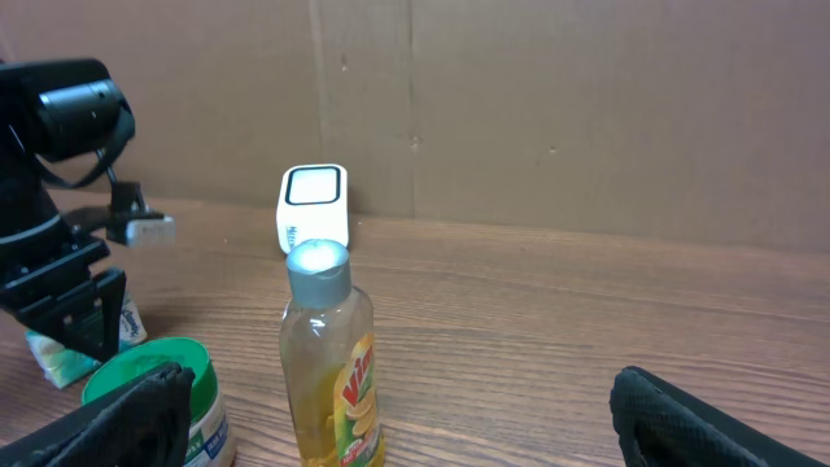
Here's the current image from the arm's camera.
Report the depth value at the bottle cap @ (318, 257).
=> 8.1in
is the bottle cap @ (318, 257) on the gripper's right side
Reply YES or NO.
=> NO
